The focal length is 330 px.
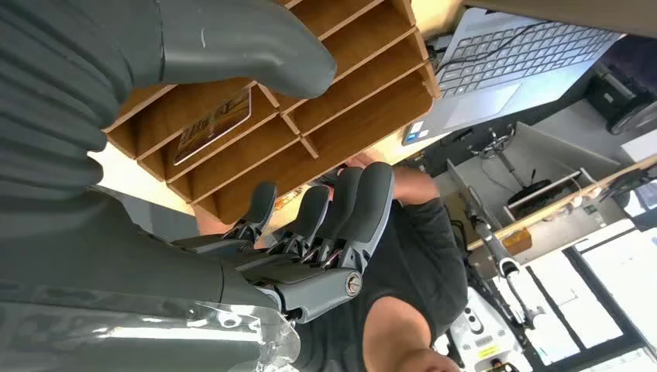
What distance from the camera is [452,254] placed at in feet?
3.01

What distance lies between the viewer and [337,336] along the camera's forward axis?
2.421 feet

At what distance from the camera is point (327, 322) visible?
75.5cm

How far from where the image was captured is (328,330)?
744 millimetres

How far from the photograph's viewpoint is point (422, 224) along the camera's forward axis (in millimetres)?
916

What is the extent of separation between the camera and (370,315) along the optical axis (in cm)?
76.8

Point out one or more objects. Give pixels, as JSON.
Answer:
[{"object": "glossy yellowish card", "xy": [212, 125]}]

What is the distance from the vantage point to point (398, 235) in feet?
3.02
